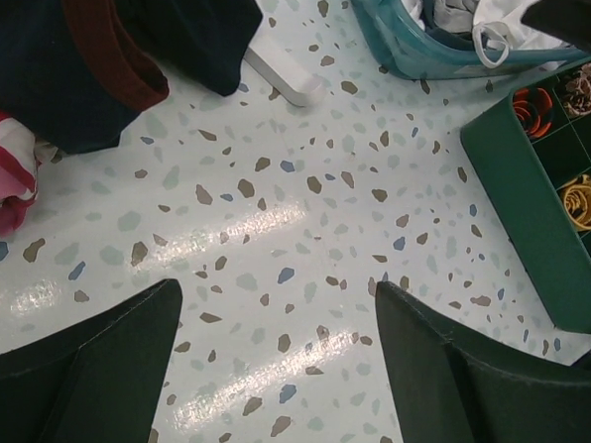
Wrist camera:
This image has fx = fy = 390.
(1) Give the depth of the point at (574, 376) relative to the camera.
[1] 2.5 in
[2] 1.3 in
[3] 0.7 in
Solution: 1
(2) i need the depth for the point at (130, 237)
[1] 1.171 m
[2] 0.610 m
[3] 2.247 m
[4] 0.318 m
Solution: 4
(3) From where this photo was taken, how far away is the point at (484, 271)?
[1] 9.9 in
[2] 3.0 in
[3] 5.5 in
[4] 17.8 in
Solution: 4
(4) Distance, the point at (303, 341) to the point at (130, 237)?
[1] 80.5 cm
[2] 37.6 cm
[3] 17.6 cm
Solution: 3
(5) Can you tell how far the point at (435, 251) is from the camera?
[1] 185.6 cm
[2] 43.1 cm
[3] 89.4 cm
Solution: 2
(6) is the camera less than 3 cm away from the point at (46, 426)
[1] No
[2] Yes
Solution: 1
